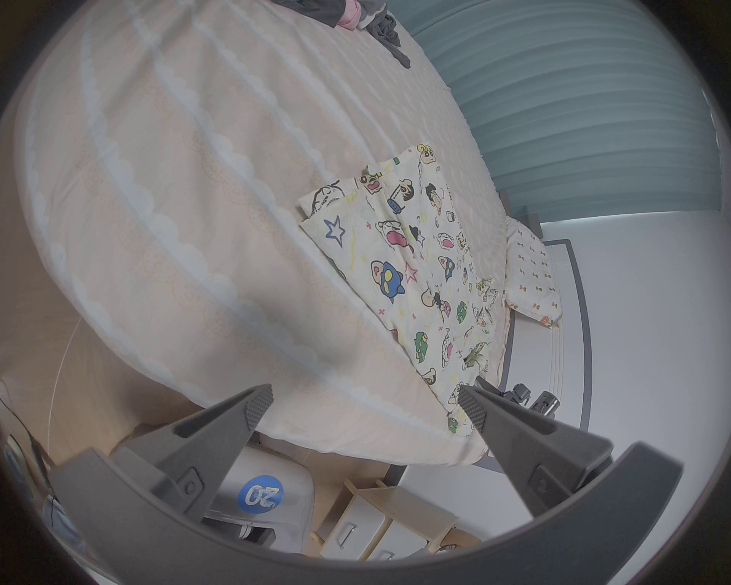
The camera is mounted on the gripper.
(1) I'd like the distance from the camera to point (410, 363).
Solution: 26.3 centimeters
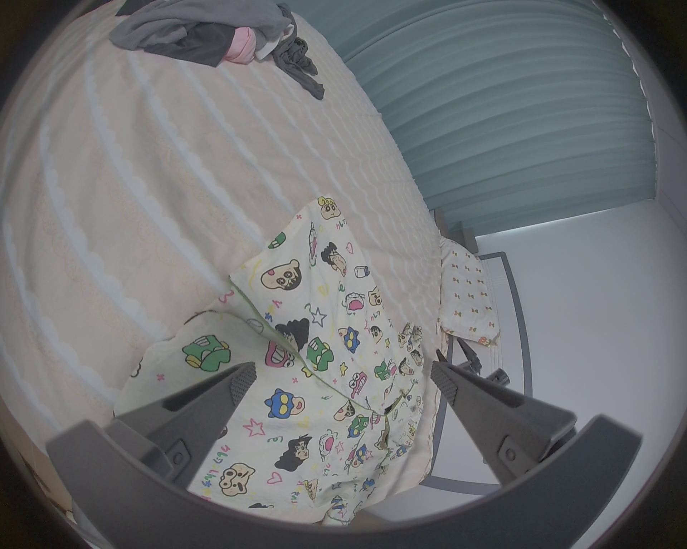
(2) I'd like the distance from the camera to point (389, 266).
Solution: 47.8 centimeters
